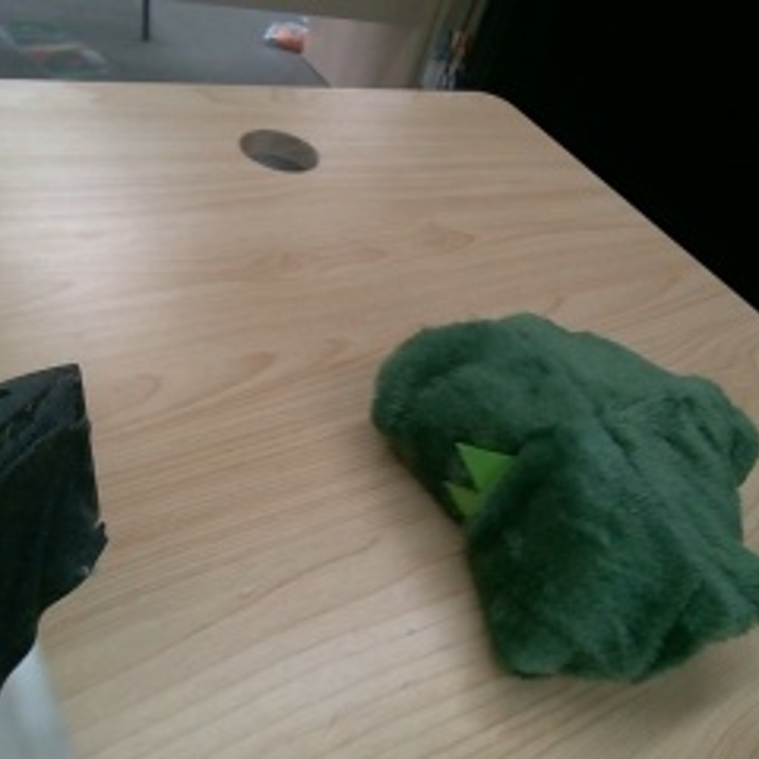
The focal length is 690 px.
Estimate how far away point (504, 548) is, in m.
0.23
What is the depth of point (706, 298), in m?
0.44
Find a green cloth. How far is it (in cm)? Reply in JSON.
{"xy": [618, 577], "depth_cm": 20.7}
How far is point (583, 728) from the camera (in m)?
0.22
